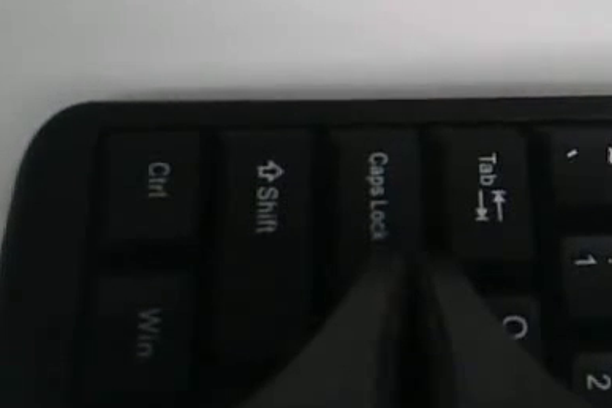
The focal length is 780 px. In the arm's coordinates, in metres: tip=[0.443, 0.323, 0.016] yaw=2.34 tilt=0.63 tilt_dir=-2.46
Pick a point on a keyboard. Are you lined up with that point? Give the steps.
Keyboard: at (155, 179)
Where the gripper would land if lowered straight down: (395, 349)
Offset right in the image ~ -0.043 m
Offset up in the image ~ 0.028 m
Image right, in the arm's axes = (cos(yaw), sin(yaw)) = (cos(2.34), sin(2.34)) = (-0.696, 0.718)
Image up, in the arm's axes = (-sin(yaw), cos(yaw)) = (-0.718, -0.696)
Move = offset right * image right + offset up * image up = -0.043 * (-0.696, 0.718) + 0.028 * (-0.718, -0.696) = (0.010, -0.050) m
Target = tip + move = (0.443, 0.323) + (0.010, -0.050) = (0.453, 0.273) m
Distance to move = sqrt(0.010**2 + (-0.050)**2) = 0.051 m
Lined up (within 0.02 m)? 0.051 >= 0.02, so no
